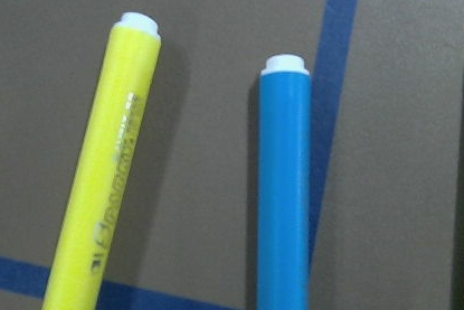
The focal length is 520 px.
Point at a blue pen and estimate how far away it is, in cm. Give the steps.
Pixel: (285, 84)
Opposite edges: (259, 235), (307, 236)
Size in pixels = √((307 − 259)² + (236 − 235)²) = 48 px
Actual size ≈ 1.4 cm
Distance from the camera = focal length × actual size / size in pixels = 520 × 1.4 / 48 = 15.2 cm
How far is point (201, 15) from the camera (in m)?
0.17
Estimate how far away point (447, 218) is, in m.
0.16
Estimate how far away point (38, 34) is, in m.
0.17
